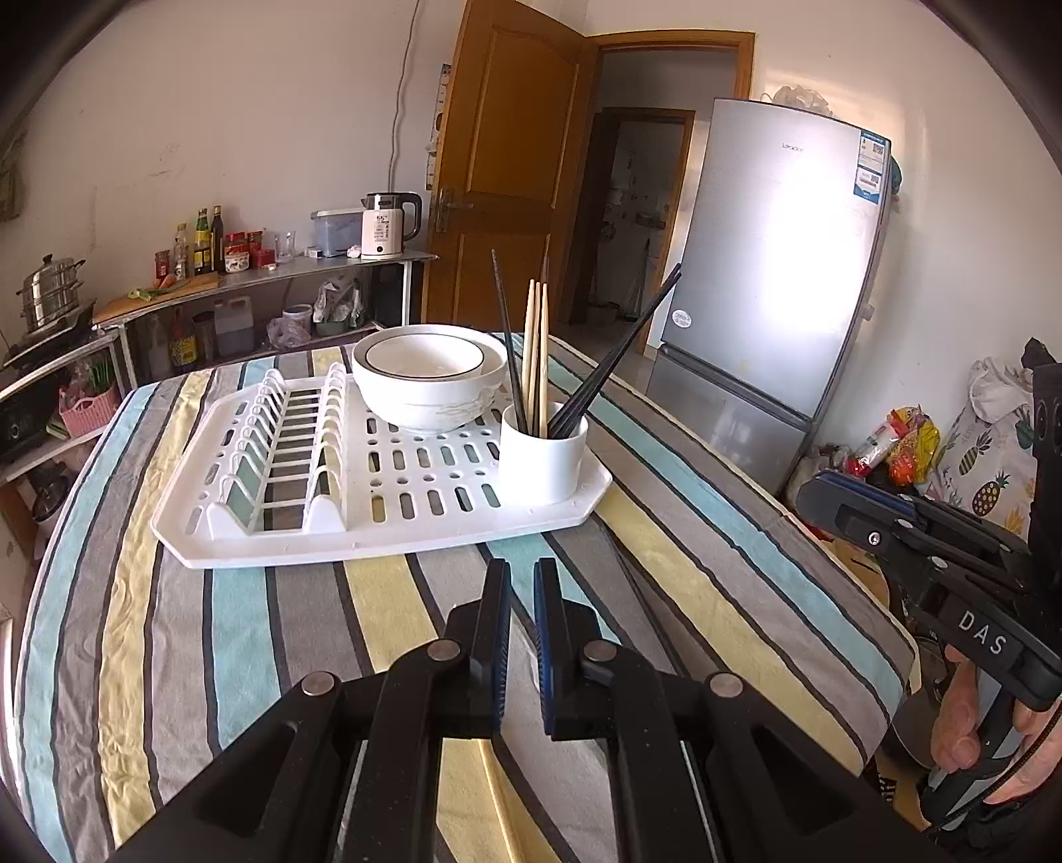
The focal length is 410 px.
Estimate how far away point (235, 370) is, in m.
0.467
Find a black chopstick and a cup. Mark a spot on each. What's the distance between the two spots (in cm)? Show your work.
Black chopstick: pixel (514, 376), depth ≈ 33.4 cm
Cup: pixel (536, 469), depth ≈ 30.7 cm
Offset in the image plane ≈ 7.9 cm
Depth offset = 33.4 - 30.7 = 2.7 cm
Straight-line distance = √(offset in the image plane² + depth offset²) = √(7.9² + 2.7²) = 8.3 cm
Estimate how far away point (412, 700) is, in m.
0.064
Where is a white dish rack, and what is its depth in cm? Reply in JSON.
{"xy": [289, 471], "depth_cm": 31.8}
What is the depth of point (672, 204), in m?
2.379
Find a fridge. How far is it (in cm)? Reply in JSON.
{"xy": [787, 226], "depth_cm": 69.1}
